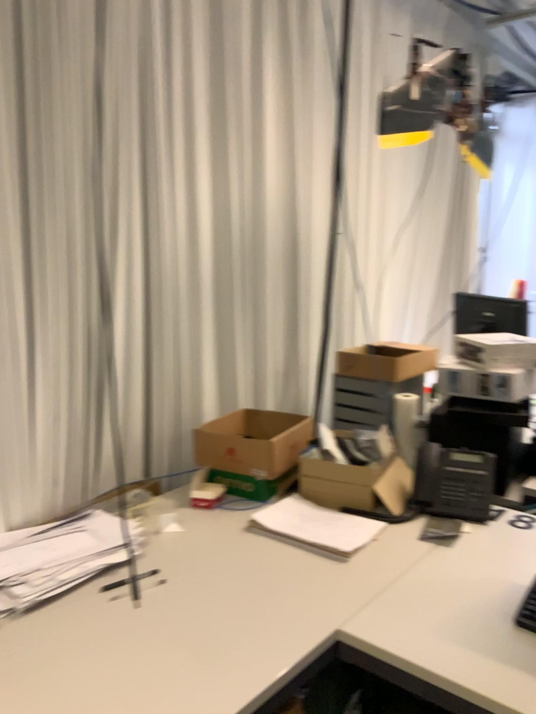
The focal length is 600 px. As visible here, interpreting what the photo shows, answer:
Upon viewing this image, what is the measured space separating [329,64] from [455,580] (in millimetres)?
2213

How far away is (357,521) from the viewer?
1645 millimetres

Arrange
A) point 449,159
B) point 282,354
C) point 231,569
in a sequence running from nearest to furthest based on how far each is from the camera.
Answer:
point 231,569 < point 282,354 < point 449,159

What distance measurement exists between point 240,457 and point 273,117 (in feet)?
4.56

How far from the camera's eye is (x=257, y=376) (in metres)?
2.49

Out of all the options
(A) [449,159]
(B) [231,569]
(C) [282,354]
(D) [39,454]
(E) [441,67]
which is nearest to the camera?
(B) [231,569]

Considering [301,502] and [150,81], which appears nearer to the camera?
[301,502]

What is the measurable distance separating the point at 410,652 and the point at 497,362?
44.8 inches

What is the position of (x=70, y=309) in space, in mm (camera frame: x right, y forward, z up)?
(-580, 1750, 132)

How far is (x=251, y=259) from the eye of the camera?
2393 millimetres

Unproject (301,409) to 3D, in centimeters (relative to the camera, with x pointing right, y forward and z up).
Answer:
(15, 275, -25)

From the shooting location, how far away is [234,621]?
121 centimetres

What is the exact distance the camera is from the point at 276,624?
1.20 metres

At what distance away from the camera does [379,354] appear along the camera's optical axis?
2.37 m

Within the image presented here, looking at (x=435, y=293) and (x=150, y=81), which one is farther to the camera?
(x=435, y=293)

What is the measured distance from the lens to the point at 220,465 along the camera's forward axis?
1845 mm

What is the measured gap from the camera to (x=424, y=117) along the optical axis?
6.56 ft

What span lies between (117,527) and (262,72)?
176 centimetres

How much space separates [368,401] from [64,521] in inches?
48.6

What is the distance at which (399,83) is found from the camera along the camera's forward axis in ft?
8.02

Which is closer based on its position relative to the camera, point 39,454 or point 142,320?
point 39,454

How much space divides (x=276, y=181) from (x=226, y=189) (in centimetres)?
31

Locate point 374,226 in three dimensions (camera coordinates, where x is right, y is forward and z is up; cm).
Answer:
(57, 325, 70)
